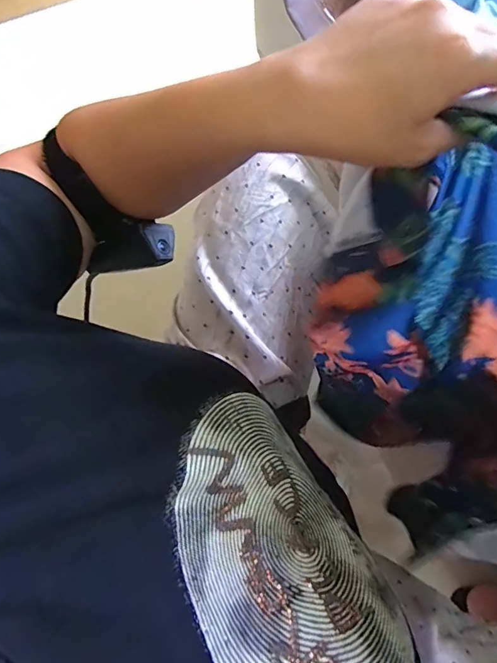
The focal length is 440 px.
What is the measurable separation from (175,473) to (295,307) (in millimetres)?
337

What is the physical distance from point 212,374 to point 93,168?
6.03 inches

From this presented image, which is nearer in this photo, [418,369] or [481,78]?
[481,78]

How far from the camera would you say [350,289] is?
1.062 ft

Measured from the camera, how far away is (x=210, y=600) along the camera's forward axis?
0.672 feet

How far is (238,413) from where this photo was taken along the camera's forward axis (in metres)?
0.26

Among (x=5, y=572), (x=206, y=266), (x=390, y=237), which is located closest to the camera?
(x=5, y=572)

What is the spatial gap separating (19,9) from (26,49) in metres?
0.11

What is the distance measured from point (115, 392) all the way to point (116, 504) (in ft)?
0.18

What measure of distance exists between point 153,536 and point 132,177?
20.3 cm

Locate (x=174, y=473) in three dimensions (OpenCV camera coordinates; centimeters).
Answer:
(-3.2, 6.2, 21.4)

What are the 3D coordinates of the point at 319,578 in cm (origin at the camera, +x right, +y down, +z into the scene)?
(3.8, 12.3, 24.1)

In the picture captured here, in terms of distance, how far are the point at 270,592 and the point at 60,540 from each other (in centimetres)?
10.5

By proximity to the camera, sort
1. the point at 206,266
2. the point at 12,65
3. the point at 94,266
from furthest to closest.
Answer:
the point at 12,65
the point at 206,266
the point at 94,266

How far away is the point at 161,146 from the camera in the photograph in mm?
259

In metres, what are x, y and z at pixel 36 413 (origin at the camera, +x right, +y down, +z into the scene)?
(-0.087, 0.031, 0.198)

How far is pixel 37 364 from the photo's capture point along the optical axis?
0.22m

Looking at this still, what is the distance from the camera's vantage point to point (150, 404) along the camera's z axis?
23.3 cm

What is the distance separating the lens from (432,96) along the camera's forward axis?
17.2 cm

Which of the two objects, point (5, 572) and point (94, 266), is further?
point (94, 266)

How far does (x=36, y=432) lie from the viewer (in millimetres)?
193

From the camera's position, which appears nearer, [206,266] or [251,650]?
[251,650]

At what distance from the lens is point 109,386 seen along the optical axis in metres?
0.23
